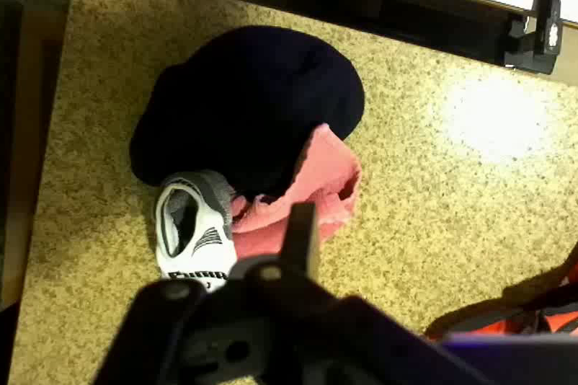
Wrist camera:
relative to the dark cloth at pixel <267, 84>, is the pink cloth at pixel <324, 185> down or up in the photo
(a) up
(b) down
b
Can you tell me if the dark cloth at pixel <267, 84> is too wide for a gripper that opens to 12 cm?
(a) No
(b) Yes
b
